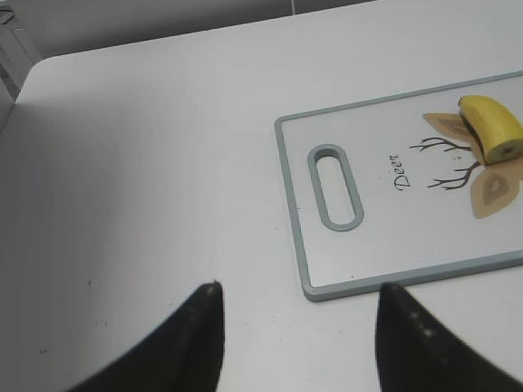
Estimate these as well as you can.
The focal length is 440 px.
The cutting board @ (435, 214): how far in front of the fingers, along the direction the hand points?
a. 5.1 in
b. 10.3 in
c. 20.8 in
b
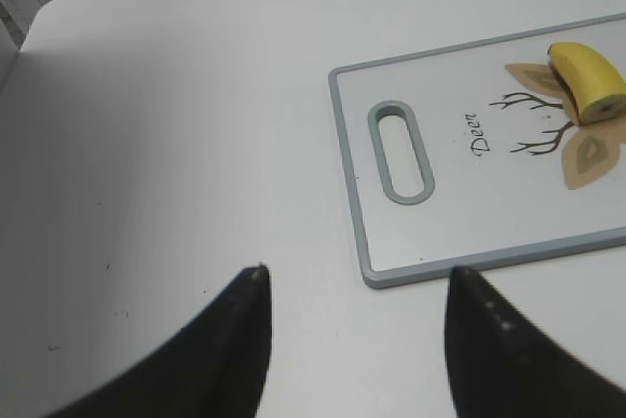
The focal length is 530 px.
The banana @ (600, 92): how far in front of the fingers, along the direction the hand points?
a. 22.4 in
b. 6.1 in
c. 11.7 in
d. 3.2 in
c
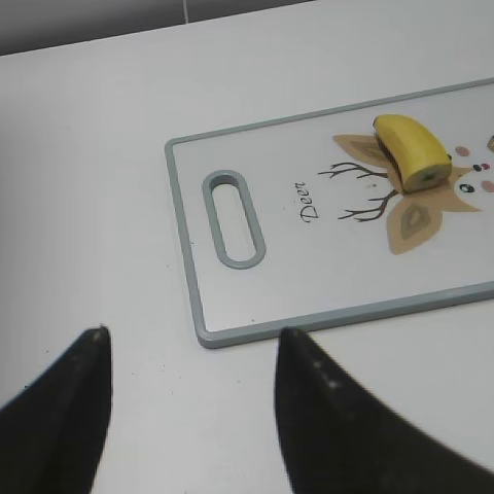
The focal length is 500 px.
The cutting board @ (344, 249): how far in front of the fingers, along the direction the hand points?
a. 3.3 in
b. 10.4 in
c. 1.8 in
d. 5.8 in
b
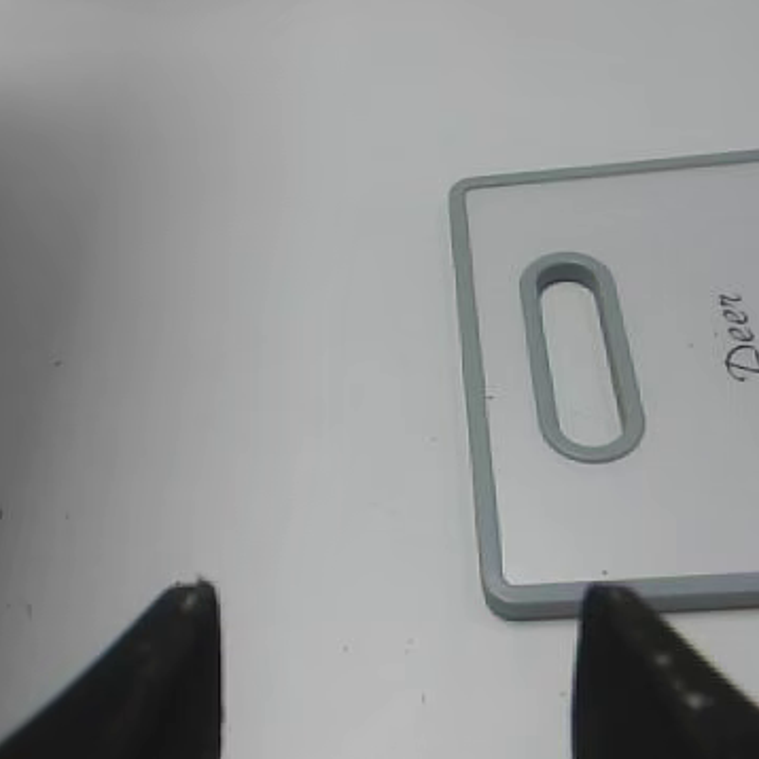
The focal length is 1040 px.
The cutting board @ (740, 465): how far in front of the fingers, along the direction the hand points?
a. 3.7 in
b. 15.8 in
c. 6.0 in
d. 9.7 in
d
